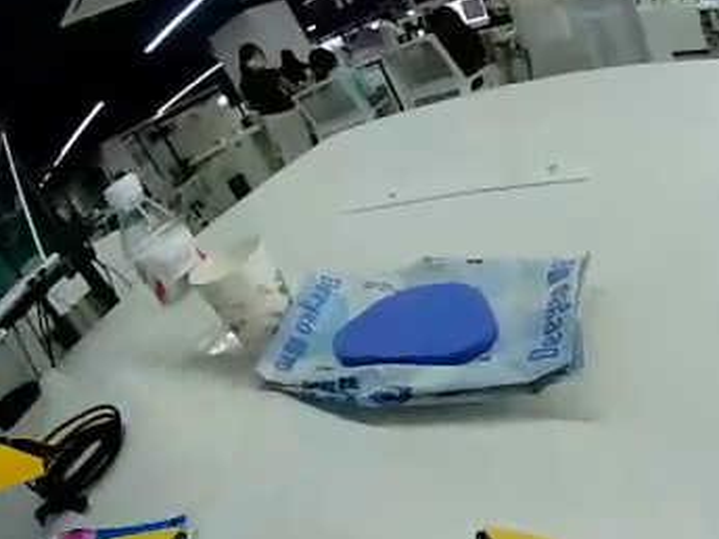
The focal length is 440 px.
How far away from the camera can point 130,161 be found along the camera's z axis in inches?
184.26

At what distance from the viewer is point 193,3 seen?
3.958 m

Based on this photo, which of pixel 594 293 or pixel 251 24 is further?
pixel 251 24

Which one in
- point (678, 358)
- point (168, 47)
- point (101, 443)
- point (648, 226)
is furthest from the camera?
point (168, 47)

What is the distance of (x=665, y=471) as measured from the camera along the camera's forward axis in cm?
13.2

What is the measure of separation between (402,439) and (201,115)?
542.1cm

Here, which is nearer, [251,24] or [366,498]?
[366,498]

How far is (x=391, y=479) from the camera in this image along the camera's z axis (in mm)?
191

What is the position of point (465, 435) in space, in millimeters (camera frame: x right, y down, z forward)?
(52, 78, 196)

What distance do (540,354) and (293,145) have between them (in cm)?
375.8

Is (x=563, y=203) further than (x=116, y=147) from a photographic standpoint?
No

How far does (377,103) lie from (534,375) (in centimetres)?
315.8

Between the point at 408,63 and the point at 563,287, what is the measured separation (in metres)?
2.794

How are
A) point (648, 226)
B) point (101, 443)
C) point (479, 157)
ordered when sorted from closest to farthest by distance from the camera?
point (648, 226) < point (101, 443) < point (479, 157)

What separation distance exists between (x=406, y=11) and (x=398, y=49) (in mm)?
790

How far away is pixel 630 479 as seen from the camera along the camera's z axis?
0.137 meters

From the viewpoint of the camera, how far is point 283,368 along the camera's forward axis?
29.6 centimetres

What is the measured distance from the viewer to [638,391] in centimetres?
17.0

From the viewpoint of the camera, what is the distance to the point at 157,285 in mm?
339

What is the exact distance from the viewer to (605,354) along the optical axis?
199 millimetres

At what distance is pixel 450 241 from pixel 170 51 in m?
5.444

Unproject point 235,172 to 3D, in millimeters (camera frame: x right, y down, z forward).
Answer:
(-1302, -1071, 4537)

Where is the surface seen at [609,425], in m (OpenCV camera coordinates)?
(0.112, 0.063, 0.164)
